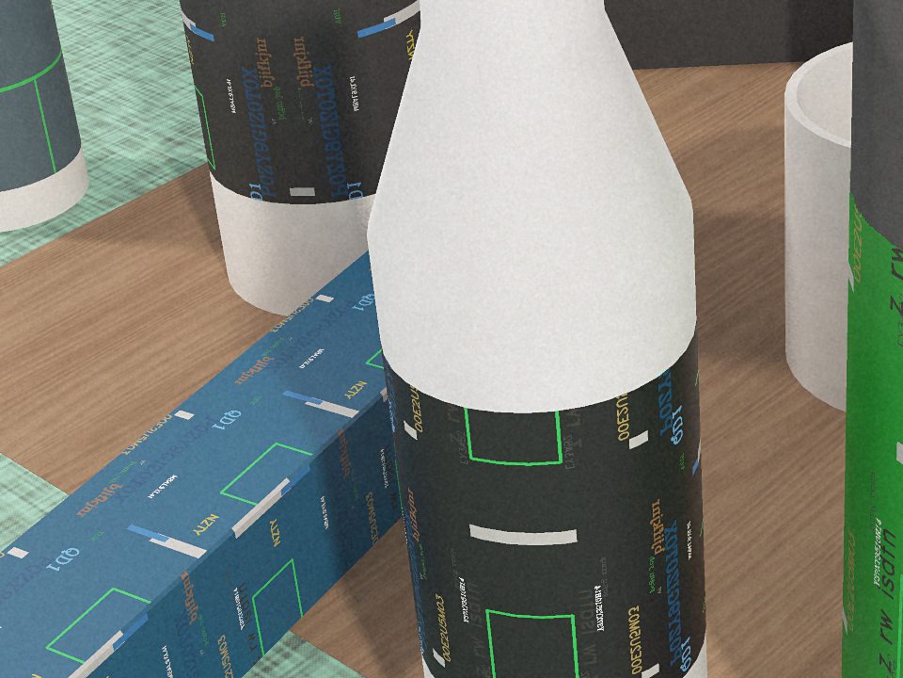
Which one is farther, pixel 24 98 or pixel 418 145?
pixel 24 98

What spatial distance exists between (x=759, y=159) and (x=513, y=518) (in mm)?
331

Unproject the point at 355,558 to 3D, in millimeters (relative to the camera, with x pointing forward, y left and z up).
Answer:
(505, 24, -56)

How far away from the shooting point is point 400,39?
0.57 m

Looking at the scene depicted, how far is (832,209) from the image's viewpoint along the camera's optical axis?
51.4 cm

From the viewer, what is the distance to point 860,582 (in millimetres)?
369

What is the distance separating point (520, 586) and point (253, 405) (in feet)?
0.47

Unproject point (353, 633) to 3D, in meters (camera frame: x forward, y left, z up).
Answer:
(0.484, 0.024, -0.071)

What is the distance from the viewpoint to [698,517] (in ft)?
1.28

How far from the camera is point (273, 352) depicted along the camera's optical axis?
0.52 m

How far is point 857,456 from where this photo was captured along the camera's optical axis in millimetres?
358

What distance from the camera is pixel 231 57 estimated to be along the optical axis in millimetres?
569

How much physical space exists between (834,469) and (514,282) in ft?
0.68

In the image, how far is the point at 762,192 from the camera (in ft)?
2.14

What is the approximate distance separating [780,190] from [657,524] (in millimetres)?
296

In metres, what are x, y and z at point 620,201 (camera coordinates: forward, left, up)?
(0.342, -0.029, 0.024)

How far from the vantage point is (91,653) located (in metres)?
0.42

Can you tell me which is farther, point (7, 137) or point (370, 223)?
point (7, 137)

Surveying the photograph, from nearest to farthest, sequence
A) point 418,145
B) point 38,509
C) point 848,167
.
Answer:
1. point 418,145
2. point 848,167
3. point 38,509

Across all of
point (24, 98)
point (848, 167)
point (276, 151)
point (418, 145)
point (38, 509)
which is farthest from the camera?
point (24, 98)

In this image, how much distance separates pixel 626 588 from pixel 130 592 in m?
0.12

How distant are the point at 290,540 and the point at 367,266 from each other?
102 mm
